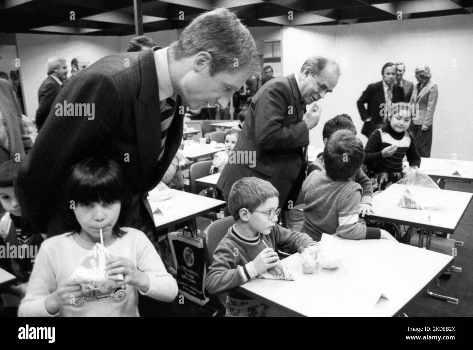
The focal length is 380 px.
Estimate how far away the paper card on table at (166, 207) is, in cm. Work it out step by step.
Opposite edges: (155, 207), (174, 207)
Real size ≈ 11.1 cm
Size in pixels = 174 - 155 = 19 px
Distance = focal length * real size / size in pixels = 380 * 11.1 / 19 = 222.0 cm
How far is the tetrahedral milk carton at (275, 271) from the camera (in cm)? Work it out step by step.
Opposite edges: (258, 276), (293, 278)
Real size ≈ 12.6 cm
Size in pixels = sqrt((293 - 258)^2 + (278 - 276)^2) = 35 px
Distance = focal length * real size / size in pixels = 380 * 12.6 / 35 = 136.8 cm
